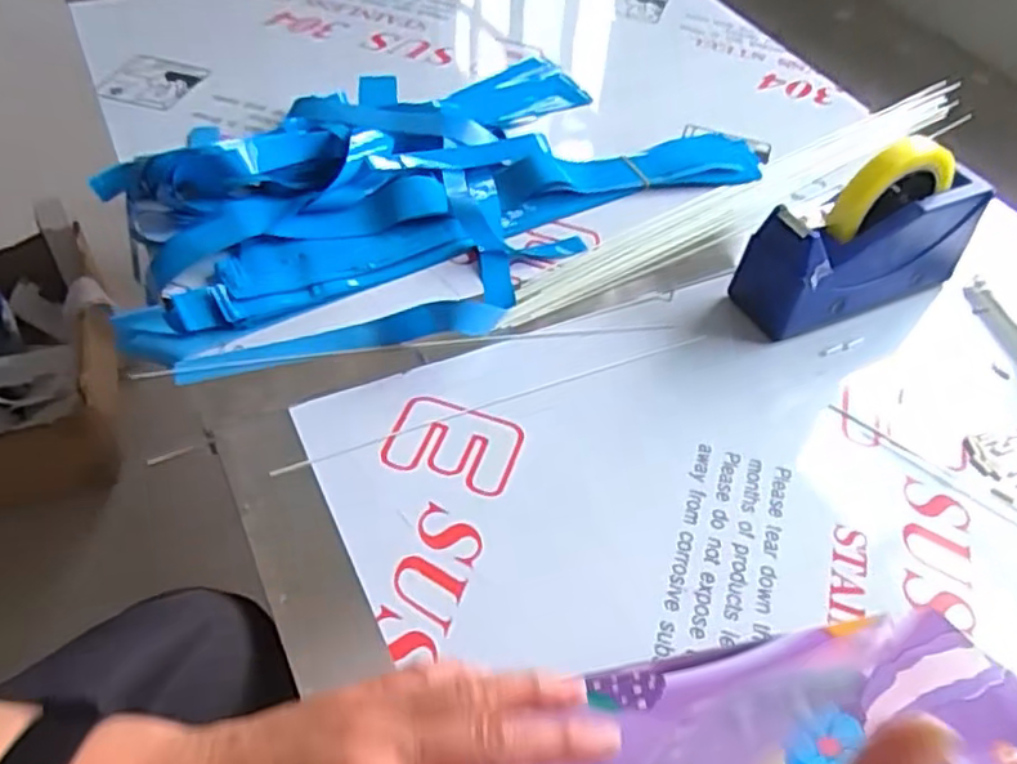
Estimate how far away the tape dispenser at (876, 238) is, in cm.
66.0
